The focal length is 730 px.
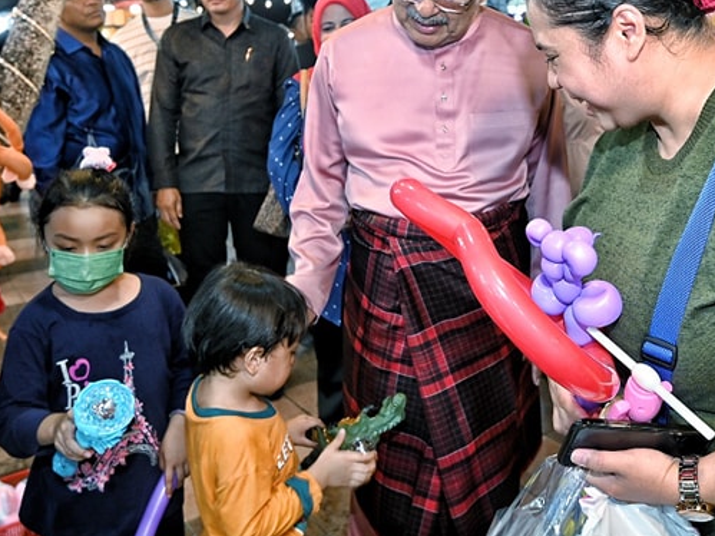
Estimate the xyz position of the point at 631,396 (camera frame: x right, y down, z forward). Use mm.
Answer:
(381, 178, 1030)

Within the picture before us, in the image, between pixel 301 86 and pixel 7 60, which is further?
pixel 7 60

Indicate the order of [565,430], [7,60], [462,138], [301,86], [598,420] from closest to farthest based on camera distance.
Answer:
1. [598,420]
2. [565,430]
3. [462,138]
4. [301,86]
5. [7,60]

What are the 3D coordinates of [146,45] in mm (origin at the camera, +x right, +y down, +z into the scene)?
(-1239, -1310, 4212)

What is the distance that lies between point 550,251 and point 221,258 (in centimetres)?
266

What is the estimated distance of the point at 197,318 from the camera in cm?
152

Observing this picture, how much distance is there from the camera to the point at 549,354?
1.07m

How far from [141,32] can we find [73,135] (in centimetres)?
141

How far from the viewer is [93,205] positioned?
5.47 ft

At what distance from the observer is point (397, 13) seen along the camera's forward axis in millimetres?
1818

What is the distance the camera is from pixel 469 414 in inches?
73.6

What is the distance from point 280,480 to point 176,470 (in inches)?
11.2

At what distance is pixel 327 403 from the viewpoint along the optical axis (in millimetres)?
3377

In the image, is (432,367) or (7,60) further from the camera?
(7,60)

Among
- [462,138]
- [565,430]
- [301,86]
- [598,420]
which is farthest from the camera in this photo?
[301,86]

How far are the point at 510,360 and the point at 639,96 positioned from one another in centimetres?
105

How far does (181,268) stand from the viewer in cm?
360

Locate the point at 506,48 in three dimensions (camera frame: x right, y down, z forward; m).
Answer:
(0.38, -0.56, 1.84)

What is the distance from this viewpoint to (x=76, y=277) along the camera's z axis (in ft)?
5.49

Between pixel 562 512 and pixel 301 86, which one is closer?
pixel 562 512

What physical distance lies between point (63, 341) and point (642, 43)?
1.37m

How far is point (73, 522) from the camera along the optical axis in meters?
1.69

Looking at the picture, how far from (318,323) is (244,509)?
70.4 inches
